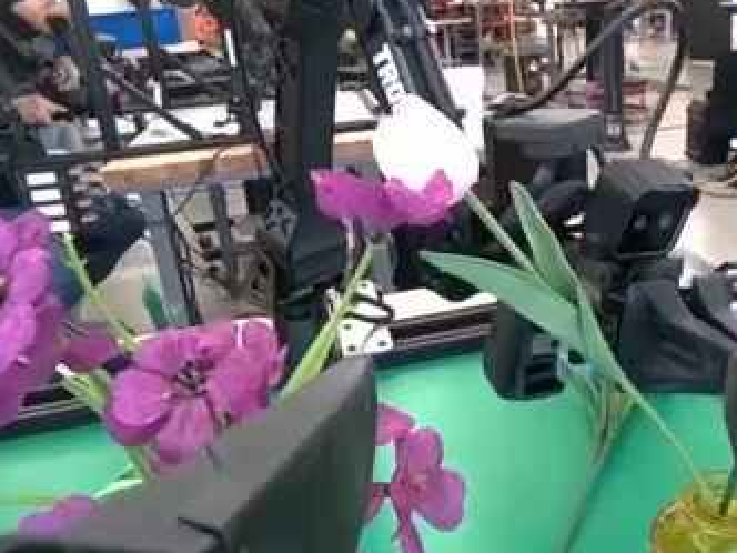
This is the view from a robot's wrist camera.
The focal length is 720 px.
<question>Compute the depth of the spot at (x=567, y=5) in camera coordinates.</question>
<answer>4.89 m</answer>
<question>Checking: how far is the spot at (x=624, y=269) from my camera right now?</question>
<answer>0.37 m</answer>
<question>Looking at this photo, is the spot at (x=276, y=114) or the spot at (x=165, y=183) farther from where the picture was taken?</question>
<answer>the spot at (x=165, y=183)</answer>
<question>checking depth order, the spot at (x=553, y=5) or the spot at (x=700, y=149) nearer the camera?</question>
<answer>the spot at (x=700, y=149)</answer>
<question>Distance of the spot at (x=78, y=58) from the lens?</question>
<answer>1.97 m</answer>
